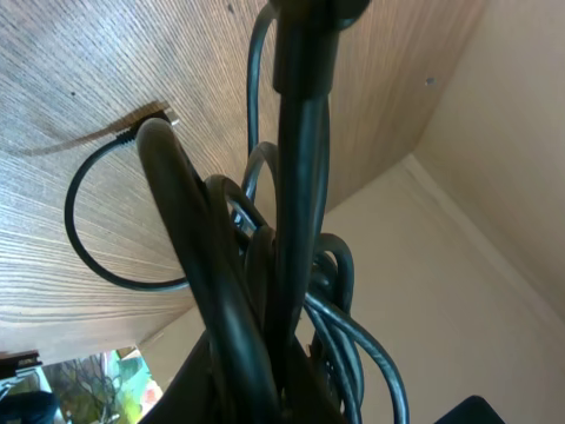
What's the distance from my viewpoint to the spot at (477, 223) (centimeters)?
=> 83.8 centimeters.
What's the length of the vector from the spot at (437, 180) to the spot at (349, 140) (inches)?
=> 15.4 inches.
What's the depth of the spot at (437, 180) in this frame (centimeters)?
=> 86.7 centimeters.
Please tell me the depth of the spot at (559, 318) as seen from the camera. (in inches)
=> 31.1 inches.
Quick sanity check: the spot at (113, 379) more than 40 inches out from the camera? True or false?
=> True.
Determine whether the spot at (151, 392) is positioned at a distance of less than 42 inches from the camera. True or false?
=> False.
